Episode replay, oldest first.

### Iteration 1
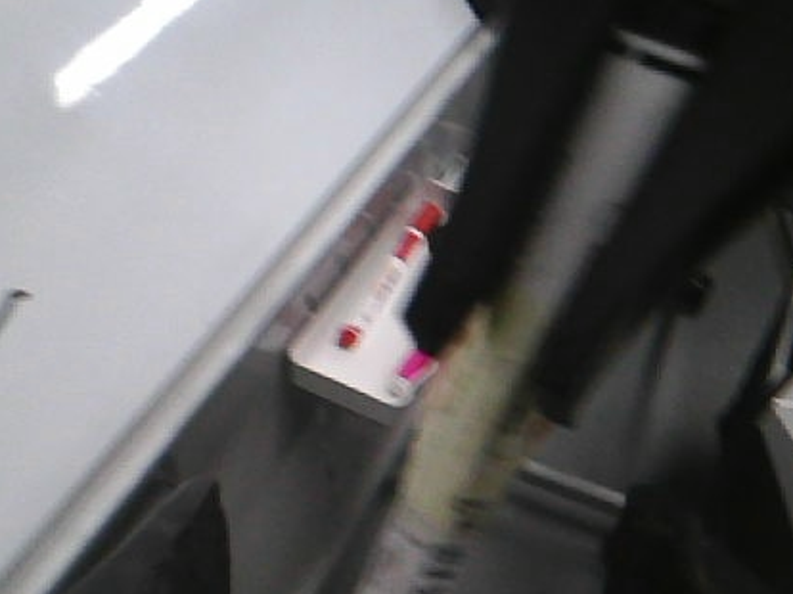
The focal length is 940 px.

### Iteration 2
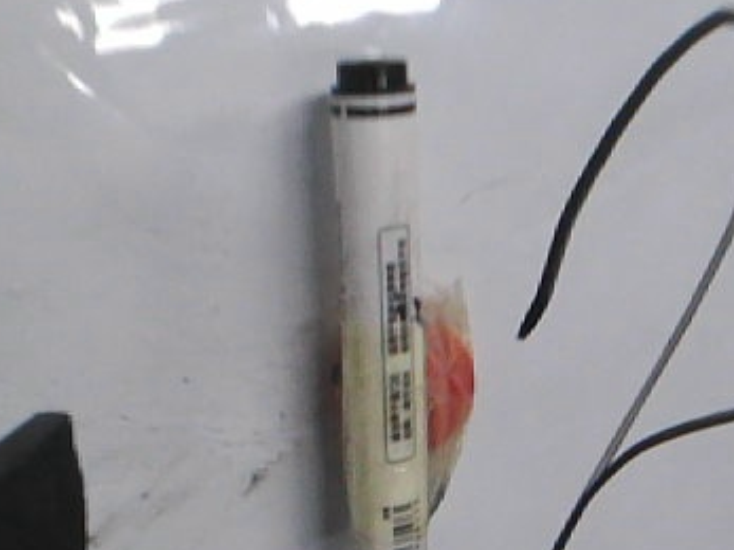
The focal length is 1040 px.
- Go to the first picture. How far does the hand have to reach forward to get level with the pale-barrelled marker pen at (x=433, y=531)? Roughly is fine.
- Around 2 cm
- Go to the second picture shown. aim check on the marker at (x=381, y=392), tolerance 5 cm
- Yep
